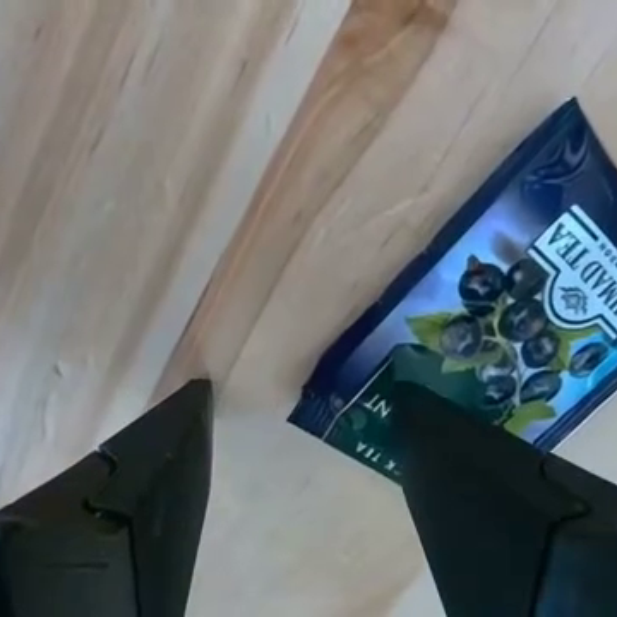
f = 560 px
| distance from camera to the dark blue tea packet at (516,326) | 10.2 cm. |
| the dark blue tea packet at (516,326) lateral displacement | Right by 3.7 cm. |
| the dark blue tea packet at (516,326) offset above or below gripper aim (wrist camera) | Up by 1.8 cm. |
